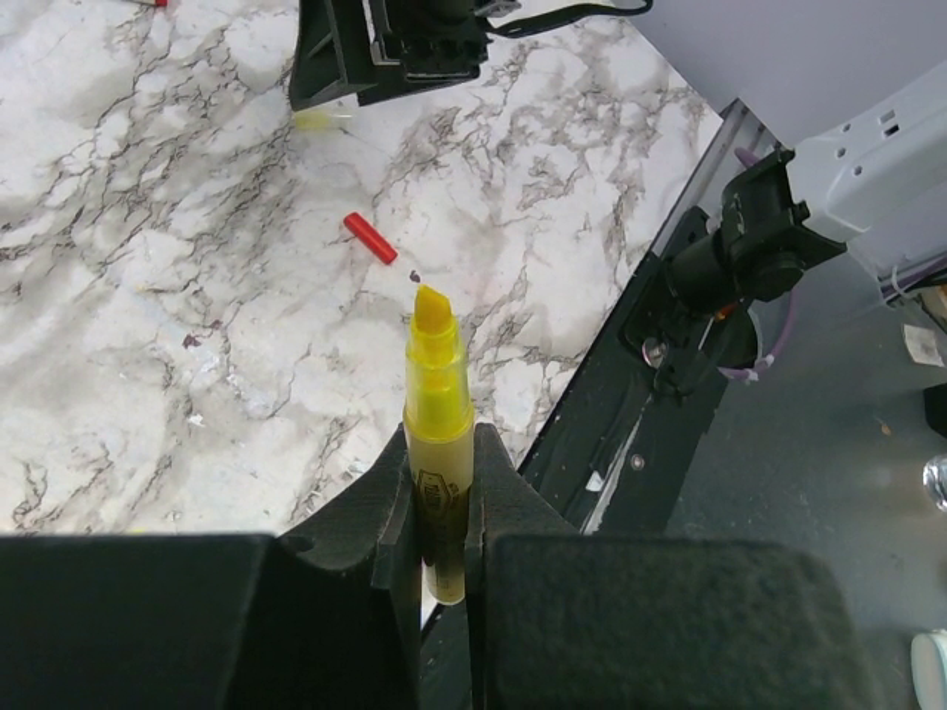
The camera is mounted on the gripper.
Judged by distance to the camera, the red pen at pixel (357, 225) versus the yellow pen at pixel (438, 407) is farther.
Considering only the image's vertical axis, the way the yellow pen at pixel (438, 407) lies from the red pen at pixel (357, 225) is down.
